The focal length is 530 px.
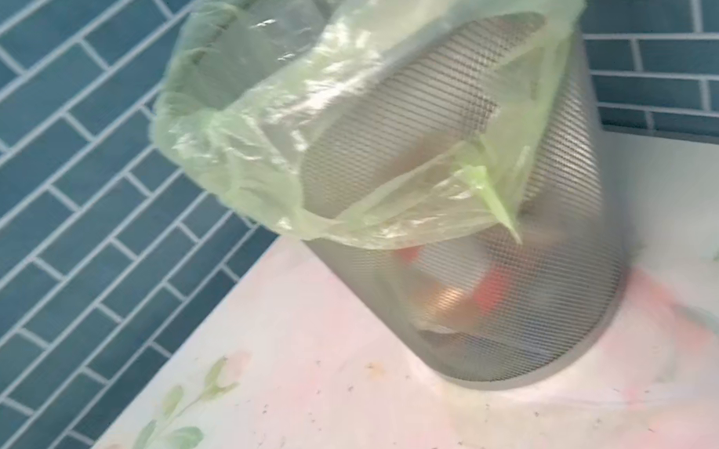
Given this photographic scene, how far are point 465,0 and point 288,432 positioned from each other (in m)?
0.425

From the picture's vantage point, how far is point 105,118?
67.3cm

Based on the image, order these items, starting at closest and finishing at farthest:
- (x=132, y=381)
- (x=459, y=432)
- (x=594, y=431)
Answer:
(x=594, y=431) < (x=459, y=432) < (x=132, y=381)

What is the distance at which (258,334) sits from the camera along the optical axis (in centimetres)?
64.2

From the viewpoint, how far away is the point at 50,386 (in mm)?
689

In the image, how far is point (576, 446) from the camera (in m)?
0.356

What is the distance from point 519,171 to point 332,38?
0.112m

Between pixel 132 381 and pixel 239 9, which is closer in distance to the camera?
pixel 239 9

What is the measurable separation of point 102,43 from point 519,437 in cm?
58.9

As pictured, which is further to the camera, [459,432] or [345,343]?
[345,343]

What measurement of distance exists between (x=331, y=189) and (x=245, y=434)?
38.6cm

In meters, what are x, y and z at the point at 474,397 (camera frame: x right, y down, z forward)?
(0.098, 0.135, 0.426)

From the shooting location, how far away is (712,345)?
13.51 inches

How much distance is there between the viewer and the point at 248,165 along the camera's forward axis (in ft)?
0.764

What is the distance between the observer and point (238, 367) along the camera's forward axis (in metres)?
0.621

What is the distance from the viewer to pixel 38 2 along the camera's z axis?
0.622 m

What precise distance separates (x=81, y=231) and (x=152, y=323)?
0.138 m

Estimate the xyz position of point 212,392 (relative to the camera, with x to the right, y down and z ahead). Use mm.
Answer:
(-155, 175, 619)

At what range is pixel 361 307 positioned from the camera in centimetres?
57.6

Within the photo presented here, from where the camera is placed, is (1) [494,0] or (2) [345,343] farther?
(2) [345,343]

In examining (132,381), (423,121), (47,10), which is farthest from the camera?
(132,381)

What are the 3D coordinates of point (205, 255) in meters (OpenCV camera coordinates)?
(-0.198, 0.042, 0.770)

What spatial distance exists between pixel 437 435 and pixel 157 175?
47.4cm
